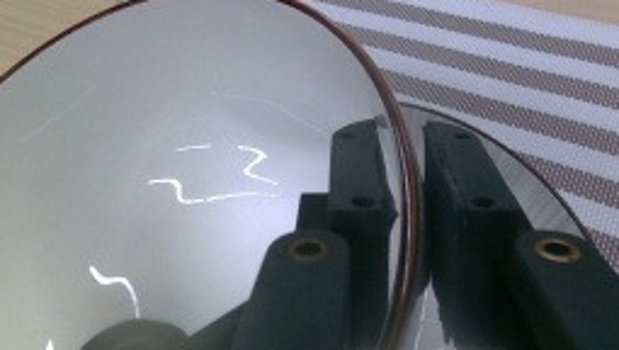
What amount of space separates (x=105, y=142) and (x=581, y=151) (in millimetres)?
182

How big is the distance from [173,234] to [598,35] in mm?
206

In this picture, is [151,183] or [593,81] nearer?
[151,183]

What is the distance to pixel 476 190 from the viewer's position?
0.080 m

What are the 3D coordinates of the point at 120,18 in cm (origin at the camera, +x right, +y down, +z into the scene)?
(-6.2, -5.2, 17.6)

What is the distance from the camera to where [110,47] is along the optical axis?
181 mm

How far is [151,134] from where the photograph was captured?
0.628 ft

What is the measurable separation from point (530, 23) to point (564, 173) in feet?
0.283

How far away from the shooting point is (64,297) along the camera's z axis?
18.6 cm

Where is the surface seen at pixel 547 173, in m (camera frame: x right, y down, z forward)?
(0.095, 0.000, 0.204)

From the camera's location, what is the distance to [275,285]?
65mm

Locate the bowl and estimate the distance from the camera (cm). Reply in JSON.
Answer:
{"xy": [120, 207], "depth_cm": 19.5}

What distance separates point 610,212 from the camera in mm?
190

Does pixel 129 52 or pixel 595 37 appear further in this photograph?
pixel 595 37

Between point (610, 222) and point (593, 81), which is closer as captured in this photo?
point (610, 222)

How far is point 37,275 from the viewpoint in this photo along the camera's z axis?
18.5 centimetres

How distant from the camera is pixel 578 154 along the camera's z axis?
0.205m
